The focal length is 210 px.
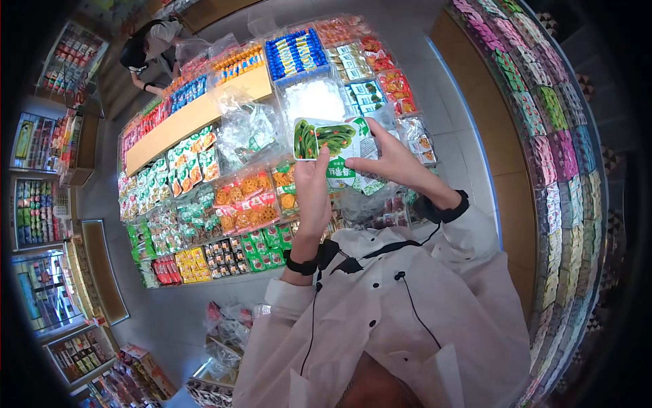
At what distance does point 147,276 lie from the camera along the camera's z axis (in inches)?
40.77

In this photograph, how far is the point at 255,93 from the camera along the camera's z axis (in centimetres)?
60.1

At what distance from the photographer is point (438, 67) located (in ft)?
4.67

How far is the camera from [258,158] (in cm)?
65.9

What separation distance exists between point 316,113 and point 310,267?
1.817 ft

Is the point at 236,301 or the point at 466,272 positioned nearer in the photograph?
the point at 466,272

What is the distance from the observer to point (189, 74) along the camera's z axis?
83.0cm

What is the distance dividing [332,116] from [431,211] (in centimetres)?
52.3

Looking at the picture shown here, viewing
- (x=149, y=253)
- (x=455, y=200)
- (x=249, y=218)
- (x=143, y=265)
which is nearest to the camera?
(x=455, y=200)

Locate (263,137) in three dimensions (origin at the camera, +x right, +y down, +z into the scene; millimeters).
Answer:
(-196, -216, 634)

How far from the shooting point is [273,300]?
384 mm

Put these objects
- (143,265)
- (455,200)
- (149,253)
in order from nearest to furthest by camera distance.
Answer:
(455,200), (149,253), (143,265)

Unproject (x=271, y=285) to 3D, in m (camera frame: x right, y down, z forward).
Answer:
(-0.108, 0.168, 0.396)

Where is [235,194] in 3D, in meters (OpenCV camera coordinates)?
(-0.347, -0.037, 0.772)

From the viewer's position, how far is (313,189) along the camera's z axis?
12.73 inches

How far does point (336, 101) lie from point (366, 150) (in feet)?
1.56

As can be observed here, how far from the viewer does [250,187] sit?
769 mm

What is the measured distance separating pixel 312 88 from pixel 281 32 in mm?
503

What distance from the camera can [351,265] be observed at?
1.458ft

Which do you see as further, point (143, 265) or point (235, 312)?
point (235, 312)

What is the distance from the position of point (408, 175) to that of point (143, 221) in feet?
4.43

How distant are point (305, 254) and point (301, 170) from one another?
145 millimetres

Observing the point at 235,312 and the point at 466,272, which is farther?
the point at 235,312
